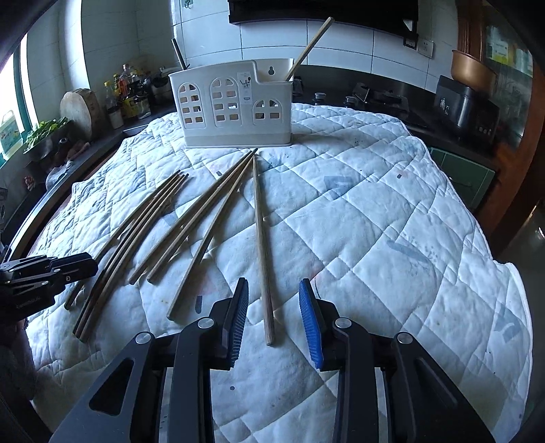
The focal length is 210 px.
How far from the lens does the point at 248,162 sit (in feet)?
0.897

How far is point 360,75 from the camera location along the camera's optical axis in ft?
2.463

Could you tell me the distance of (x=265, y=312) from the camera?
14.1 centimetres

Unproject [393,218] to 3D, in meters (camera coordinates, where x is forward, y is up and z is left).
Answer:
(0.201, 0.015, -0.134)

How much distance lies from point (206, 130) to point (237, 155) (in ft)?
0.251

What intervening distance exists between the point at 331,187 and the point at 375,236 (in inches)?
3.29

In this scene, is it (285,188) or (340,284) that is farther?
(285,188)

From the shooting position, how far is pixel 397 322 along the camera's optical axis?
0.421 feet

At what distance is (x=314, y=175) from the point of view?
0.256m

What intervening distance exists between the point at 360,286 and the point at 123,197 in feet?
1.052

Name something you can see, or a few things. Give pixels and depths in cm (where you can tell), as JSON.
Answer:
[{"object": "round wooden board", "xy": [80, 109]}, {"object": "chopstick", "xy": [310, 44]}, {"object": "white utensil holder", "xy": [232, 109], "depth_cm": 27.2}, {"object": "stove", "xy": [375, 95], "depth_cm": 61.5}]

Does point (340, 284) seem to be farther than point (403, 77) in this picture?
No

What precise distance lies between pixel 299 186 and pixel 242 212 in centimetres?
7.7

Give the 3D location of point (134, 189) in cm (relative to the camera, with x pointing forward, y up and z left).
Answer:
(26.1, 6.4, 20.5)

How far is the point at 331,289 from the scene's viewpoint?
0.153 metres

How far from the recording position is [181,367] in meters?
0.051

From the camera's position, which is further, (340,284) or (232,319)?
(340,284)

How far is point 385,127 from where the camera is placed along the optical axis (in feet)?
1.287
